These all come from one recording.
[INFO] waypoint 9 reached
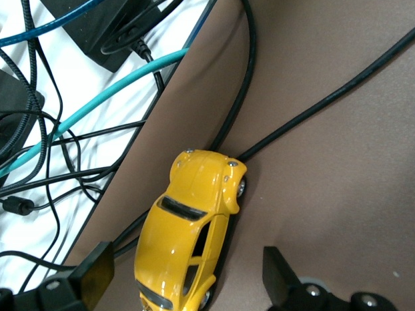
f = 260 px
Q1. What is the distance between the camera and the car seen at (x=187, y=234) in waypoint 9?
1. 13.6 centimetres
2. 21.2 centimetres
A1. 1

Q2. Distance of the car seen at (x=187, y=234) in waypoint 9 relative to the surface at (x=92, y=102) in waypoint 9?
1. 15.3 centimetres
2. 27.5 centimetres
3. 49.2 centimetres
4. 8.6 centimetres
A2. 1

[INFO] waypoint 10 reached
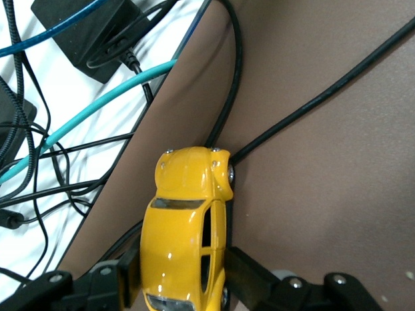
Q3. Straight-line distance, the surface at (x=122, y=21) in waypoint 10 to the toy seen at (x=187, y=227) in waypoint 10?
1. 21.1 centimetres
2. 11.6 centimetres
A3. 1

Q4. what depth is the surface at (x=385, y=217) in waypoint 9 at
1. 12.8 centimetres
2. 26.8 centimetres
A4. 1

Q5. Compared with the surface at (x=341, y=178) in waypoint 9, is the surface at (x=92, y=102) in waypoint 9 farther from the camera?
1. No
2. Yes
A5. 2

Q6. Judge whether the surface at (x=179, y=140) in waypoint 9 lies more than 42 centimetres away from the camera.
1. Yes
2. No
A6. 2

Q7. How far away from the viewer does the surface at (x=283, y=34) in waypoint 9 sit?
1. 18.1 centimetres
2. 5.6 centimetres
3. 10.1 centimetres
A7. 1

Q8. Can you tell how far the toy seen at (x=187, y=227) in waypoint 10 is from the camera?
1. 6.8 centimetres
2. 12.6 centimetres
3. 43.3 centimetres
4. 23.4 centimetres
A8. 2

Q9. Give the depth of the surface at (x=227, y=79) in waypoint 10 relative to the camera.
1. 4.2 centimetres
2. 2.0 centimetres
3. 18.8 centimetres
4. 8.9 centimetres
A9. 3

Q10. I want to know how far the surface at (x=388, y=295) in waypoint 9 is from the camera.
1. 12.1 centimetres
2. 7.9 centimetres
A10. 1

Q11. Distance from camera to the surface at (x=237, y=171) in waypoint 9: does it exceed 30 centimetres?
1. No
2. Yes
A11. 1

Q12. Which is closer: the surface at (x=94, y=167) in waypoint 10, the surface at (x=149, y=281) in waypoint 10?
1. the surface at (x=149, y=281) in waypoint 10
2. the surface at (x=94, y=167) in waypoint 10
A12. 1

